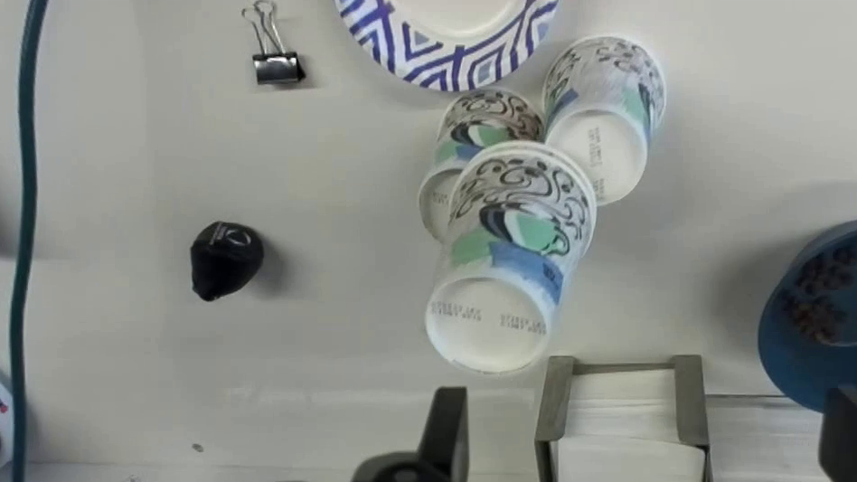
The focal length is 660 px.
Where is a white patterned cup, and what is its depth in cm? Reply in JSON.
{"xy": [517, 238], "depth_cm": 32.3}
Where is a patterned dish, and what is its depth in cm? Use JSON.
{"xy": [449, 61], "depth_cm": 45.6}
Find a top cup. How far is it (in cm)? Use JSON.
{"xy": [606, 80], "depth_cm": 39.6}
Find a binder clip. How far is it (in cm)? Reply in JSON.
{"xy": [277, 61], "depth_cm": 48.5}
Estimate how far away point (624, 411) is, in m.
0.573
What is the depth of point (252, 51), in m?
0.492
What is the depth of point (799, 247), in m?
0.529
